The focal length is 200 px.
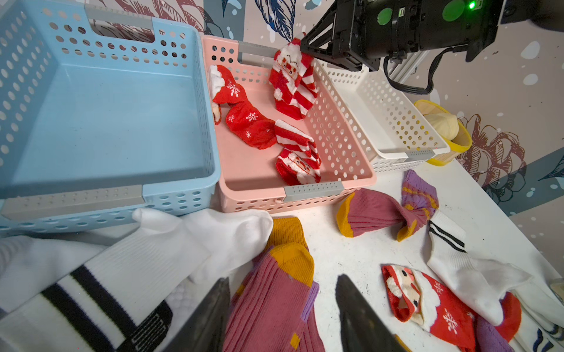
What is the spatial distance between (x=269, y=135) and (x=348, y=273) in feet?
0.778

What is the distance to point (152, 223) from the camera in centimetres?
20.1

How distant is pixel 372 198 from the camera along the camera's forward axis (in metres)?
0.312

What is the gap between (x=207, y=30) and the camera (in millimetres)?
422

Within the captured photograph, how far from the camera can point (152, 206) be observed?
202mm

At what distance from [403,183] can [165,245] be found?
1.419 ft

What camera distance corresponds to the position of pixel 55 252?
0.562 feet

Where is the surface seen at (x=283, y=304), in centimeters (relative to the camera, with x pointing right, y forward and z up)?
(0.3, 20.9, -13.1)

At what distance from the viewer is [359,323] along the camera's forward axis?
0.068m

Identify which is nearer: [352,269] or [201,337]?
[201,337]

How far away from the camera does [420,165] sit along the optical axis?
0.479 m

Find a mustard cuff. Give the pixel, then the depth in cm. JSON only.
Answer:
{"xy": [288, 231], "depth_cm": 27.0}

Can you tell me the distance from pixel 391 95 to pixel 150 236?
0.548 meters

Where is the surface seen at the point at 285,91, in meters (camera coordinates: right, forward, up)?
(0.010, 0.382, 0.145)

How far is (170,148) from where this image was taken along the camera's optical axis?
0.287 metres

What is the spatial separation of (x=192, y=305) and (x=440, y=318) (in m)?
0.323

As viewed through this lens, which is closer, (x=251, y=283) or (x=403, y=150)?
(x=251, y=283)

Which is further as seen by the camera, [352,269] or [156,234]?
[352,269]
